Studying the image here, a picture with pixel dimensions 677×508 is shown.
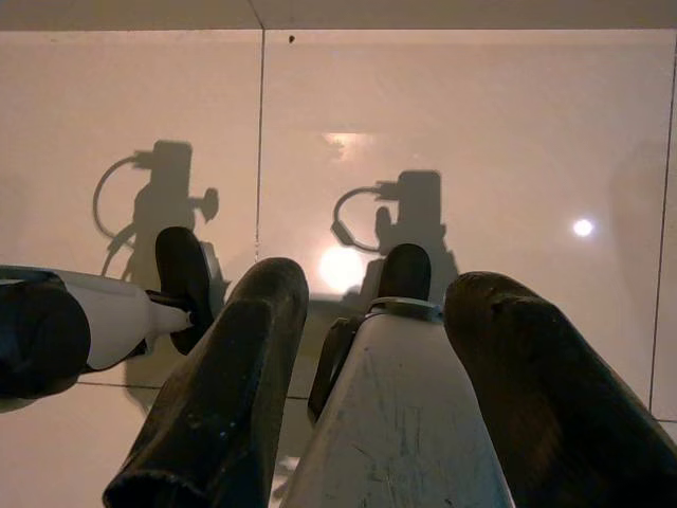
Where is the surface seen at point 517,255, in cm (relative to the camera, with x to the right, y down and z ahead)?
(25.6, 0.9, 60.0)

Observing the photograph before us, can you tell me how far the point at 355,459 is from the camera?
0.352ft

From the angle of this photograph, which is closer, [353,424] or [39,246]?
[353,424]

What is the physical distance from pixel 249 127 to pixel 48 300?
403 mm

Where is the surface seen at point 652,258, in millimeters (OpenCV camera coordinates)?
(441, 13, 591)

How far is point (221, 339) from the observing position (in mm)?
65

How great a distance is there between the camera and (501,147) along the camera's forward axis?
0.598 meters

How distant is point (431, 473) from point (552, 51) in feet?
2.122

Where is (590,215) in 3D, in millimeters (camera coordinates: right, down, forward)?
(357, -48, 594)

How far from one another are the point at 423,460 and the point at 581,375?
0.202ft

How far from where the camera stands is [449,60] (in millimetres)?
599

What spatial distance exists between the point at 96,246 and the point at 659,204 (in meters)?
0.821

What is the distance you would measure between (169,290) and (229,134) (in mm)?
244

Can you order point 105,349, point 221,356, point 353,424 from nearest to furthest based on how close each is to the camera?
point 221,356 < point 353,424 < point 105,349

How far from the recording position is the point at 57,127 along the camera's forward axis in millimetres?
652

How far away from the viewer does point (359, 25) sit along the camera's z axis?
599 mm

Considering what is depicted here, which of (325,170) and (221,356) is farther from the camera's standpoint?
(325,170)

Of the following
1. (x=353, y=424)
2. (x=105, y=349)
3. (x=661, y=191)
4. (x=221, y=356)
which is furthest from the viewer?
(x=661, y=191)

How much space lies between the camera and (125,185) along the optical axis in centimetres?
64.6

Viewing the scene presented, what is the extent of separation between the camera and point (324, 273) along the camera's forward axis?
24.66 inches

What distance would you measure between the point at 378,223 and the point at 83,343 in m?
0.405

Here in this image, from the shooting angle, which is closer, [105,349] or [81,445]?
[105,349]

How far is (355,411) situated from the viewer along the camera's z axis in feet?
0.412
